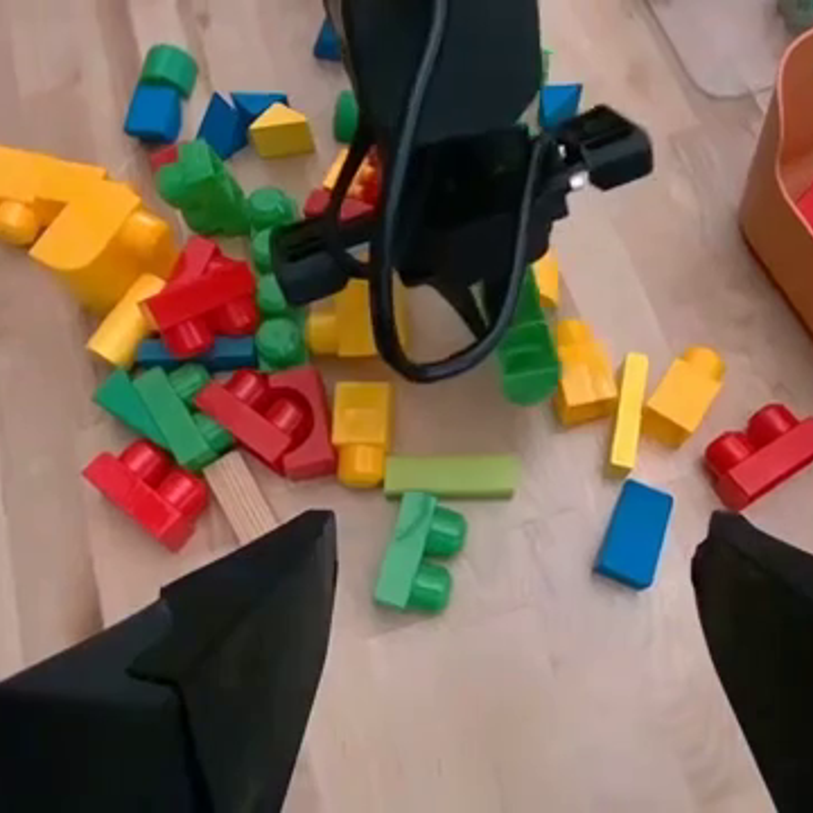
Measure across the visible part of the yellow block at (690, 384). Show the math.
Real size ≈ 6.4 cm
Opposite edges: (656, 439), (713, 350)
Apparent size = sqrt((713 - 656)^2 + (439 - 350)^2) = 106 px
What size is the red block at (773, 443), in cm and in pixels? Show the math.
Real size ≈ 6.7 cm
Opposite edges: (714, 485), (810, 418)
Apparent size = sqrt((810 - 714)^2 + (485 - 418)^2) = 117 px
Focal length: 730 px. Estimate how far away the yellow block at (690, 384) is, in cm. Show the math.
Depth = focal length * real size / apparent size = 730 * 6.4 / 106 = 44.1 cm
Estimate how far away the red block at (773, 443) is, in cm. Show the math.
Depth = focal length * real size / apparent size = 730 * 6.7 / 117 = 41.8 cm
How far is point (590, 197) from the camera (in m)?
0.51
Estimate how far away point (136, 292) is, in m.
0.45
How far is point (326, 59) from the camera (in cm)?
55.3
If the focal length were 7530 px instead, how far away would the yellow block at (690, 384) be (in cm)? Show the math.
Depth = focal length * real size / apparent size = 7530 * 6.4 / 106 = 454.6 cm
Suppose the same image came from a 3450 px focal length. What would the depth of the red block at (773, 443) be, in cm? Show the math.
Depth = focal length * real size / apparent size = 3450 * 6.7 / 117 = 197.6 cm
